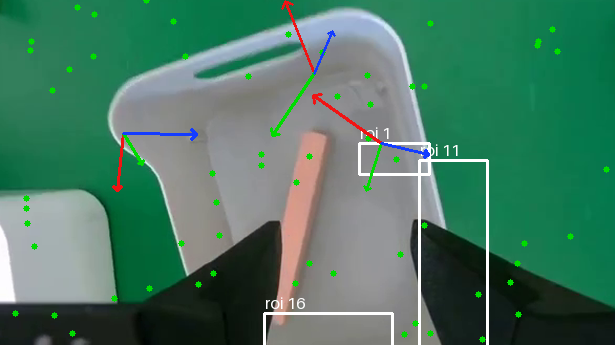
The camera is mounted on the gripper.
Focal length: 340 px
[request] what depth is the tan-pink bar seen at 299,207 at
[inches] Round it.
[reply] 8
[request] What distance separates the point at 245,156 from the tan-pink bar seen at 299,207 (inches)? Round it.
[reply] 2
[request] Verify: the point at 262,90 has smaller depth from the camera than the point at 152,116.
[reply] no
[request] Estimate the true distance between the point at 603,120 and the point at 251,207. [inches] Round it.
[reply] 9
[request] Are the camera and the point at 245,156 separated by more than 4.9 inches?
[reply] yes
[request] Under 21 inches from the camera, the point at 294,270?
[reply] yes
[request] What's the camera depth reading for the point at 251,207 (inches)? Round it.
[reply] 9
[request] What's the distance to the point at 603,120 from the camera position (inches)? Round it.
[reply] 7
